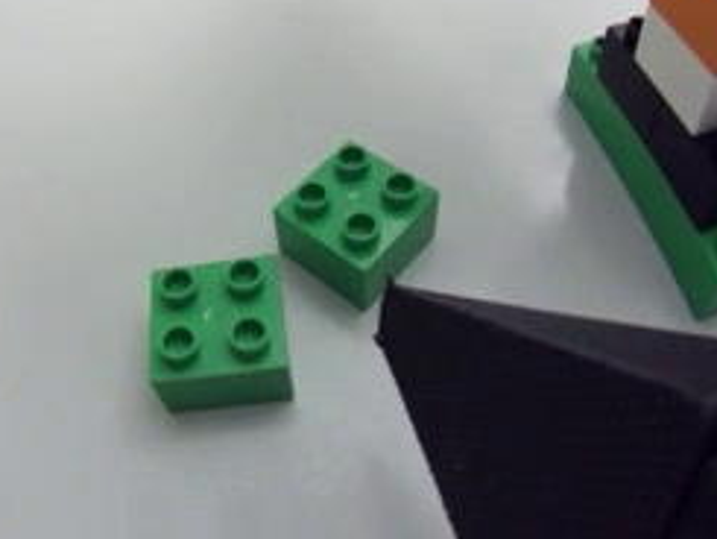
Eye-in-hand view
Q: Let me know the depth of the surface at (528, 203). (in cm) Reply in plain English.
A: The estimated depth of the surface at (528, 203) from the camera is 19.4 cm.
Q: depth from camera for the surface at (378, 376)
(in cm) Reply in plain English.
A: The surface at (378, 376) lies at roughly 16.6 cm from the camera.
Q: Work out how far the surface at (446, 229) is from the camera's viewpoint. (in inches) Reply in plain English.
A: The z-distance from the camera to the surface at (446, 229) is 7.5 in.
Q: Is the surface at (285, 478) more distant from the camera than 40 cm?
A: no
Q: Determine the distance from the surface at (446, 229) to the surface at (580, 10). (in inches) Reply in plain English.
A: The distance separating the surface at (446, 229) and the surface at (580, 10) is roughly 4.9 in.
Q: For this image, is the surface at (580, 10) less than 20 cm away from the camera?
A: no
